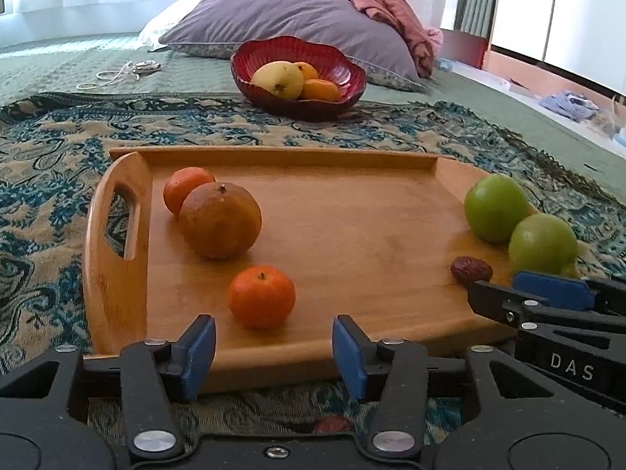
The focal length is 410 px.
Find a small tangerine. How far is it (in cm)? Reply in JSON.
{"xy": [261, 297], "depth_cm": 20.3}
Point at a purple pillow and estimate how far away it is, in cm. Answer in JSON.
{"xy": [290, 12], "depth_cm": 93.1}
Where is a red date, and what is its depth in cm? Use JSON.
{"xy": [471, 269], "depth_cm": 25.5}
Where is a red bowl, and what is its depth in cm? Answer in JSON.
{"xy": [333, 69], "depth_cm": 65.0}
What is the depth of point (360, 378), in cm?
9.6
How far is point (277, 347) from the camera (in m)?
0.181
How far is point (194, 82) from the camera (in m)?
0.721
